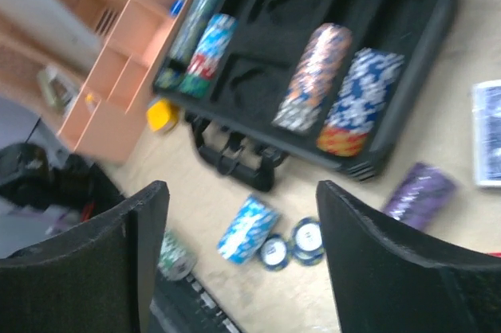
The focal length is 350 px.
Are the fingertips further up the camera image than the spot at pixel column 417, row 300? Yes.
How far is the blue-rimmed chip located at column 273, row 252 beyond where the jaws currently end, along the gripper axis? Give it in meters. About 0.066 meters, forward only.
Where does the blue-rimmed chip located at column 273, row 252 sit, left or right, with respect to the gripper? Right.
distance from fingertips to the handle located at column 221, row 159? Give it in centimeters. It's 27.2 centimeters.
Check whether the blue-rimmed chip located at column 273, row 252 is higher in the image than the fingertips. No.
